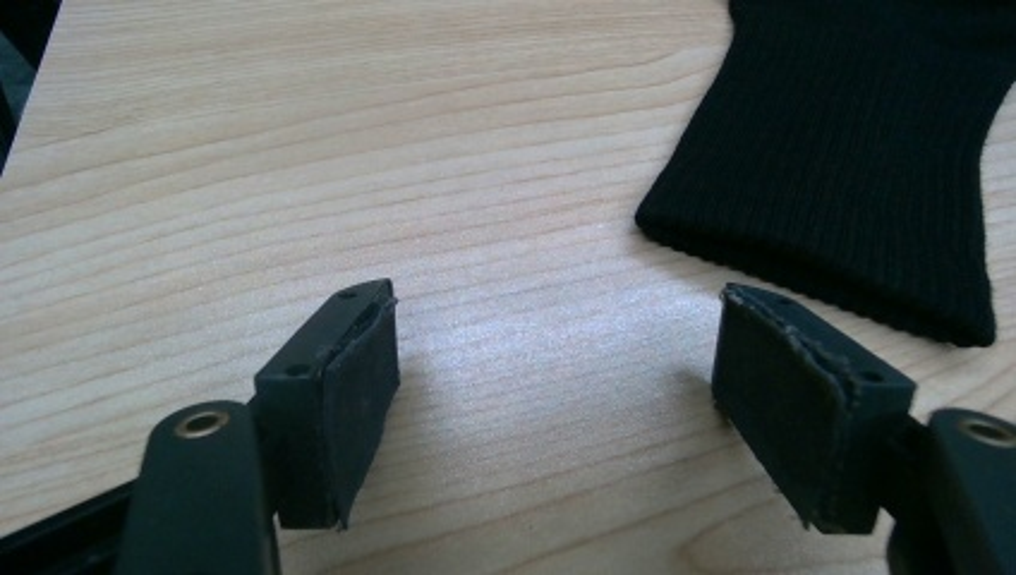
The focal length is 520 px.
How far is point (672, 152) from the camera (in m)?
0.136
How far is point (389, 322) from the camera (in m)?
0.085
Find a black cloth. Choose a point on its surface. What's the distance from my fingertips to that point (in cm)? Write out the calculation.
Where the fingertips would meet: pixel (555, 317), depth: about 11.2 cm
Black cloth: pixel (815, 190), depth: about 12.5 cm
Ahead = object depth - fingertip depth = 12.5 - 11.2 = 1.3 cm
Right of the fingertips: about 6.4 cm
Down from the fingertips: about -3.0 cm
Total distance = sqrt(ahead^2 + right^2 + down^2) = sqrt(1.3^2 + 6.4^2 + (-3.0)^2) = 7.2 cm
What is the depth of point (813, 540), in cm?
9.1
